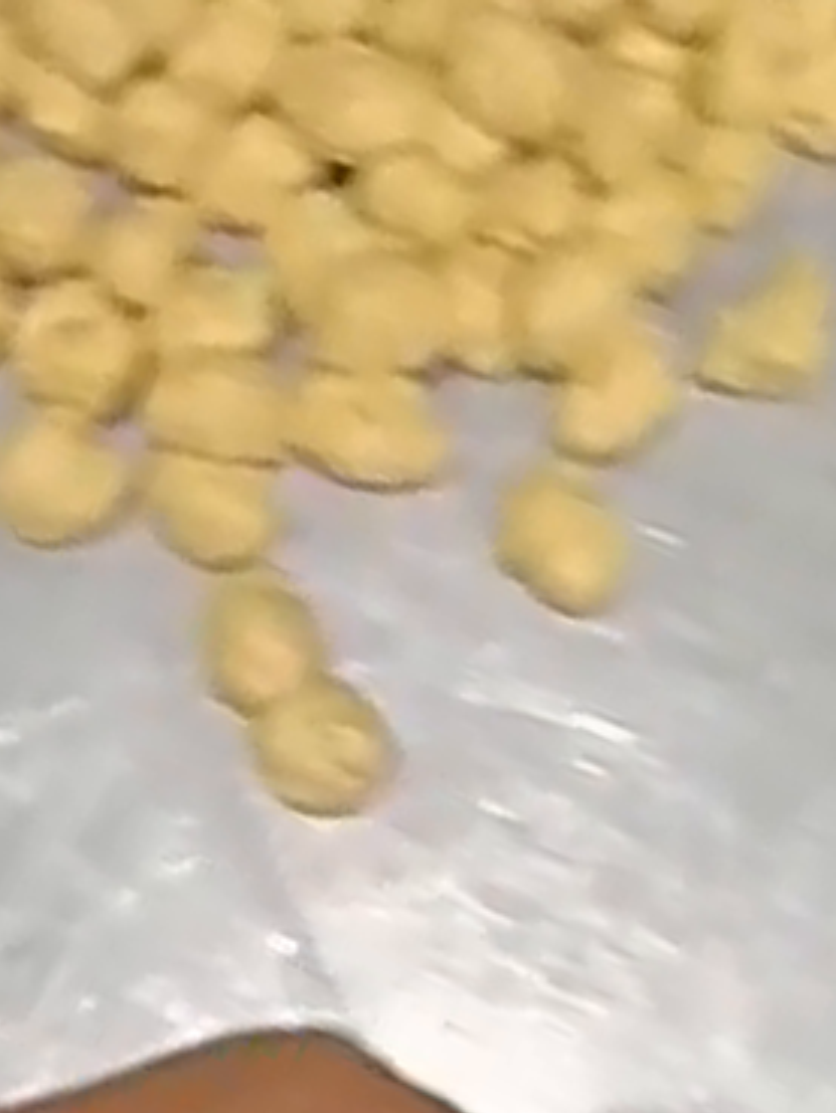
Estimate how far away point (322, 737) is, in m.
0.53
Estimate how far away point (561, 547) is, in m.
0.54
